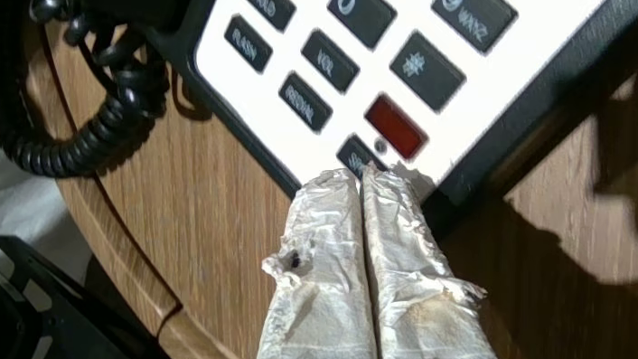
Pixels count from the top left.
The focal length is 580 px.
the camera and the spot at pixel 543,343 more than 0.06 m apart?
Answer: yes
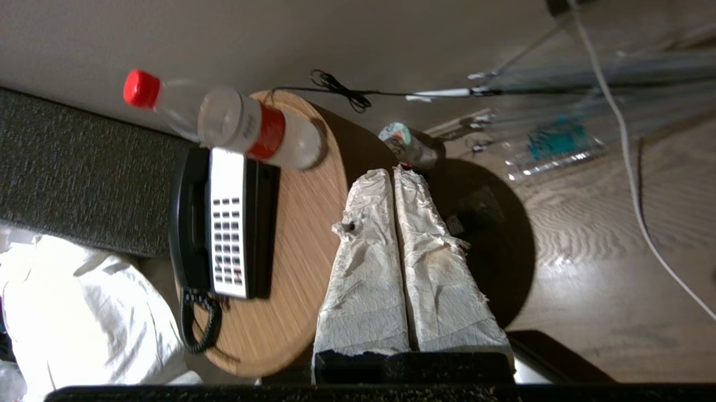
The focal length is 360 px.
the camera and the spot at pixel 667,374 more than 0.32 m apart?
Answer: yes
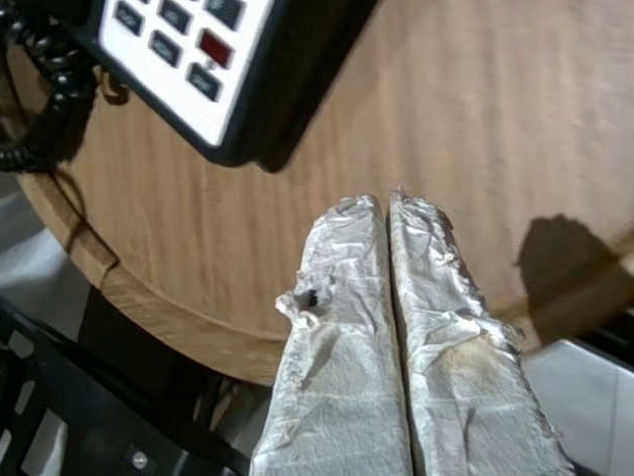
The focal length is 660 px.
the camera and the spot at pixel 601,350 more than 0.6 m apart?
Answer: no
